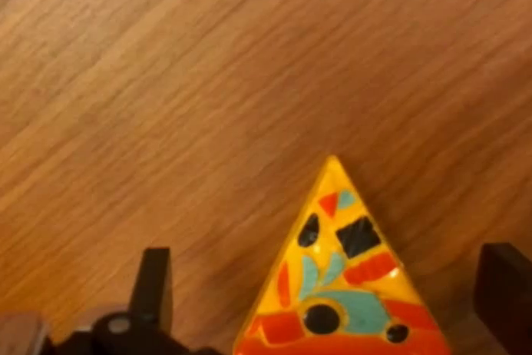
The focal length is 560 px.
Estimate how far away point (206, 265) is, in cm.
18.3
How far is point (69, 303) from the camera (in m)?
0.195
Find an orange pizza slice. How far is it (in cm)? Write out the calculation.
Pixel: (339, 330)
Opposite edges: (279, 256), (445, 340)
Apparent size = sqrt((445 - 279)^2 + (340 - 256)^2) = 186 px
Actual size: about 5.3 cm
Depth = focal length * actual size / apparent size = 560 * 5.3 / 186 = 16.0 cm
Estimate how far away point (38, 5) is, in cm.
17.1
